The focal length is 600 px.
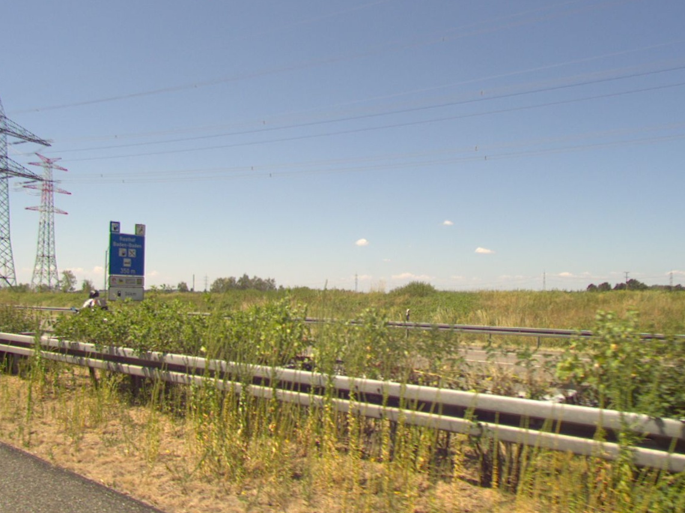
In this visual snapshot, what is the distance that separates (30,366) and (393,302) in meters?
22.7

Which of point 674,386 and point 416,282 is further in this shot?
point 416,282

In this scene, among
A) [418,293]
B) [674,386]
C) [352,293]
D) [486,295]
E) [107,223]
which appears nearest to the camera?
[674,386]

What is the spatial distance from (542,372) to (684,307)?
22521mm

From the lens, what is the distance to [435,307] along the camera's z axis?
2989 cm

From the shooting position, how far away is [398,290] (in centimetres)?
3306

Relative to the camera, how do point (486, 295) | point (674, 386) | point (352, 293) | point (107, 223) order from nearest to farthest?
point (674, 386) → point (486, 295) → point (352, 293) → point (107, 223)

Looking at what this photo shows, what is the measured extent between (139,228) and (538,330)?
3536cm

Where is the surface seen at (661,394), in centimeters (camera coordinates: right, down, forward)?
(182, 77, 343)

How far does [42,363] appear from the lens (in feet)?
37.6

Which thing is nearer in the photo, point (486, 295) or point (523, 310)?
point (523, 310)

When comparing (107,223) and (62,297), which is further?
(62,297)

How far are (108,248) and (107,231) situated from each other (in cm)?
125

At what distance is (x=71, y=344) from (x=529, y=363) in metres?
6.06

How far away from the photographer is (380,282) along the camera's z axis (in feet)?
116

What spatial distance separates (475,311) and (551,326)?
13.5ft

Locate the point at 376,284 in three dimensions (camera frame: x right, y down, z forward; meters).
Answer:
(1.98, 1.65, 35.29)

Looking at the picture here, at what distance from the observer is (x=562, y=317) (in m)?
26.0

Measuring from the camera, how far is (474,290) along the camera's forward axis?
31546mm

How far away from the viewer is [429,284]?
108 ft

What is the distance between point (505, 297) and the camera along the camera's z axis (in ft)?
96.5

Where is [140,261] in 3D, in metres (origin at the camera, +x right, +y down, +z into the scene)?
(-16.28, 0.40, 47.98)

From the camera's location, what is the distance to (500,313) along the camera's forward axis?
27.8 m
